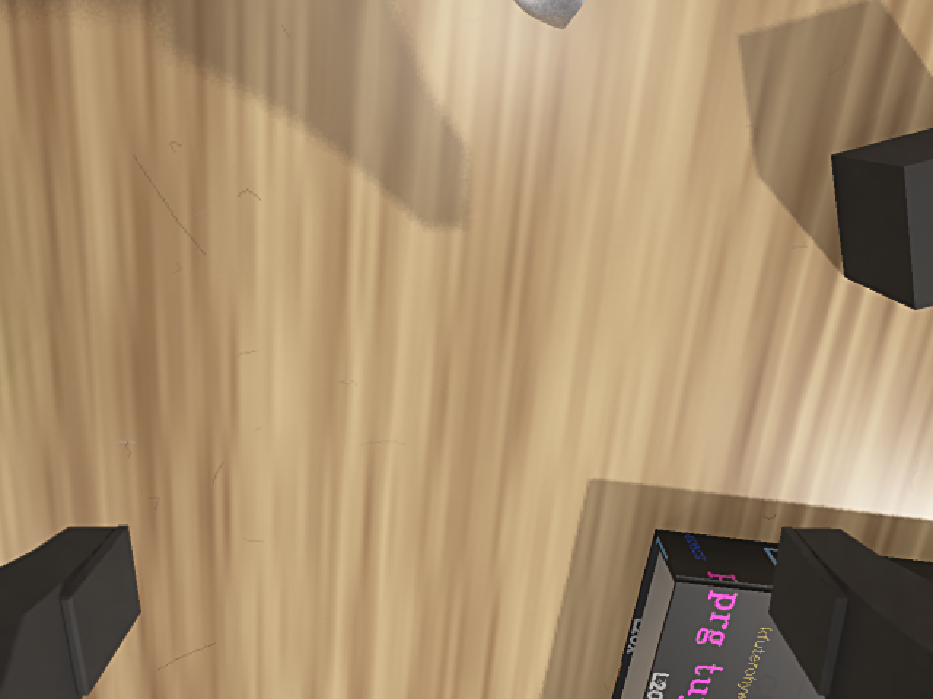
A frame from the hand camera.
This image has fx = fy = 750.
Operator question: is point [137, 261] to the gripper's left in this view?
Yep.
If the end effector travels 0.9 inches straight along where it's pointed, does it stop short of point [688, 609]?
Yep.
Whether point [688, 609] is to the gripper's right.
Yep.
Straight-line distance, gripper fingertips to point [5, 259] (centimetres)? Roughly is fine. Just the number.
11
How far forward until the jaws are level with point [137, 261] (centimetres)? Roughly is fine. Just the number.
6
